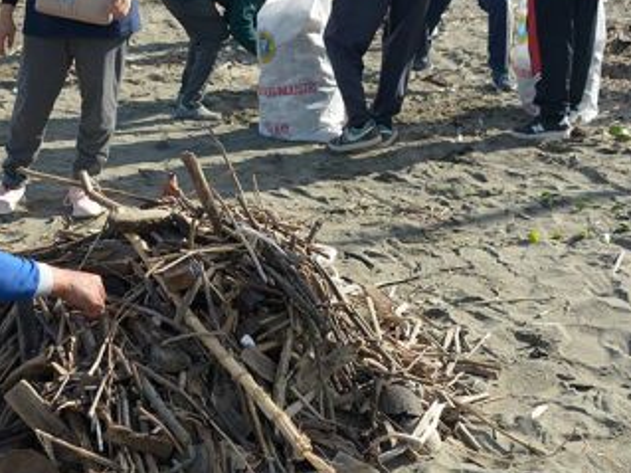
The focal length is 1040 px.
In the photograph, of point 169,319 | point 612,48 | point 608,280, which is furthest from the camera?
point 612,48

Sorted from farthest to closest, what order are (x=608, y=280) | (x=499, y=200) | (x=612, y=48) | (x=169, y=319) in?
1. (x=612, y=48)
2. (x=499, y=200)
3. (x=608, y=280)
4. (x=169, y=319)

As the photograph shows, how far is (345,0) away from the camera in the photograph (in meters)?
6.24

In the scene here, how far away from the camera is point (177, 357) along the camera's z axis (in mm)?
3278

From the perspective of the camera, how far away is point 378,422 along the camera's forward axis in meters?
3.49

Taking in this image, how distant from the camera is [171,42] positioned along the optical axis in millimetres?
9878

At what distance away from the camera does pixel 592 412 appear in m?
3.84

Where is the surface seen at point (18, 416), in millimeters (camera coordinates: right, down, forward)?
(-910, 556, 3156)

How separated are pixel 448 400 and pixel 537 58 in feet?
13.6

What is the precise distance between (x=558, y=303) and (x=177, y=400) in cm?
205

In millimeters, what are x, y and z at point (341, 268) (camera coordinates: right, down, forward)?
(110, 141, 4833)

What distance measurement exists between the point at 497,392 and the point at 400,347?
433 millimetres

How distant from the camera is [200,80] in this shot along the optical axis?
23.4 ft

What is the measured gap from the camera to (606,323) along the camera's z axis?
4508 millimetres

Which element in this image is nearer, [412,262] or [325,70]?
[412,262]

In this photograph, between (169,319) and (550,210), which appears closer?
(169,319)

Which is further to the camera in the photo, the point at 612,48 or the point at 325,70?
the point at 612,48

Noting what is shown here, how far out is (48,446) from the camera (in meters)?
3.01

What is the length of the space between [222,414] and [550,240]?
2606mm

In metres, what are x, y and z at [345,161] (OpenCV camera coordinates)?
(0.18, -0.46, 6.47)

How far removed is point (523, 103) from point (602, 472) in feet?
14.5

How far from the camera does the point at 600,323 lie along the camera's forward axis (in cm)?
451

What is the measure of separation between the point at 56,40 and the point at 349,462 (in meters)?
2.60
